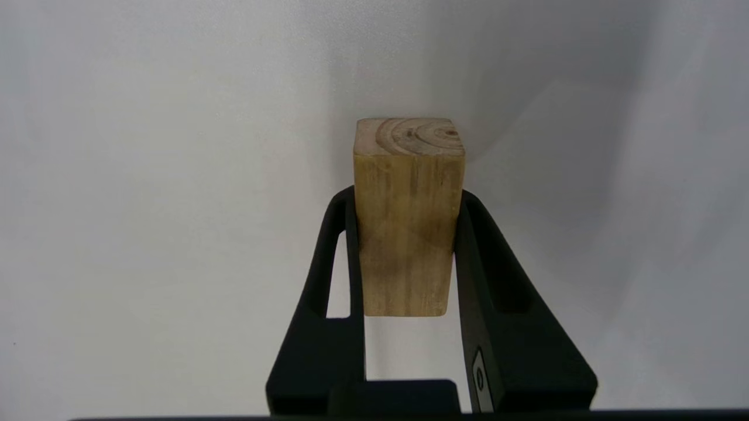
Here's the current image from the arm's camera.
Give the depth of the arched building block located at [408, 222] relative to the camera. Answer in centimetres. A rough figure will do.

Around 10 centimetres.

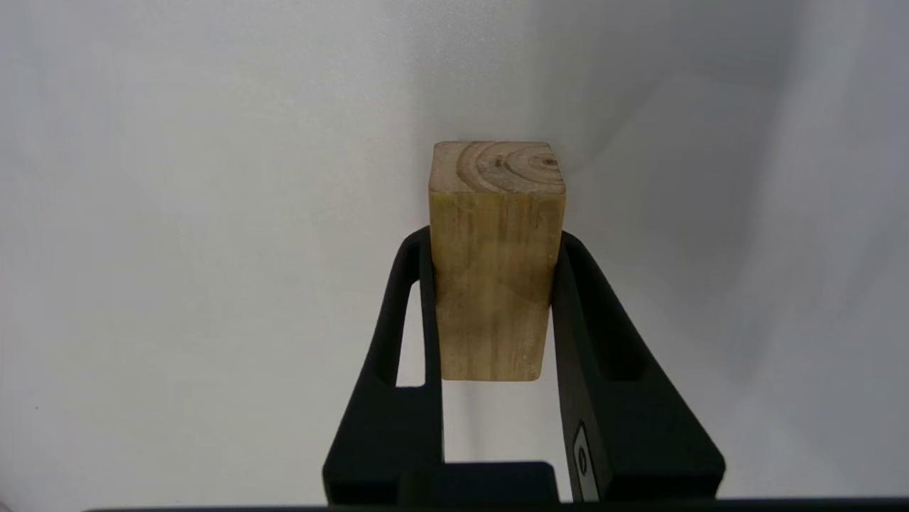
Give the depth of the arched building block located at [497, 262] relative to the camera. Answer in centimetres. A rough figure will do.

Around 11 centimetres.

